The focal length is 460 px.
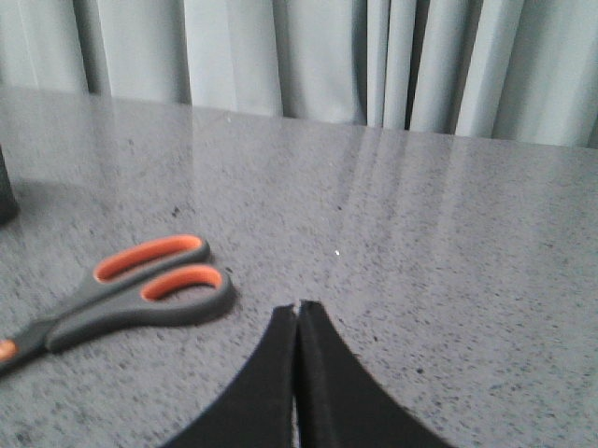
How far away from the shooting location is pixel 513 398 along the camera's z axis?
0.677 feet

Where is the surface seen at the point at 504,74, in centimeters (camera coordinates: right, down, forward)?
(25.0, -17.4, 57.3)

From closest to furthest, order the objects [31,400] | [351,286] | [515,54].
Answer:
[31,400] < [351,286] < [515,54]

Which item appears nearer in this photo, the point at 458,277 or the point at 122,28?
the point at 458,277

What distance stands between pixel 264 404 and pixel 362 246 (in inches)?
9.91

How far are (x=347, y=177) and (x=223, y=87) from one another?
27.4cm

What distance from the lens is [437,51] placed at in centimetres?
57.2

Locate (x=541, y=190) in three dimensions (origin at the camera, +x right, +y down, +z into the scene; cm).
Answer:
(22.3, -2.2, 43.1)

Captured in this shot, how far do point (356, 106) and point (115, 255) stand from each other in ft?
1.457

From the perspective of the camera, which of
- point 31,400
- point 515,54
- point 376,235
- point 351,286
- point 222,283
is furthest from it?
point 515,54

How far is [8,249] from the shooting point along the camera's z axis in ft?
0.953

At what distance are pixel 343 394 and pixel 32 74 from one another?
2.567 feet

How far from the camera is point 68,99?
1.998 feet

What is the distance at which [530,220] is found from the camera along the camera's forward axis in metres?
0.370

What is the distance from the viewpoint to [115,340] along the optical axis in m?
0.227

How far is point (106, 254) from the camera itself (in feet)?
0.961

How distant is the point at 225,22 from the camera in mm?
580

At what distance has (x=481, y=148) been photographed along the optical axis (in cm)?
53.6

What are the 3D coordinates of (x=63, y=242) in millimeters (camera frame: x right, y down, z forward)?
(-157, 18, 303)

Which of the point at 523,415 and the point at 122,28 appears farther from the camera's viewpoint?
the point at 122,28

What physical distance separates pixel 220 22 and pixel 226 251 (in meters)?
0.389

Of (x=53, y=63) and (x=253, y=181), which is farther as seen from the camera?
(x=53, y=63)

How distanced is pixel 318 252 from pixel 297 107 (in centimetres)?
38.3
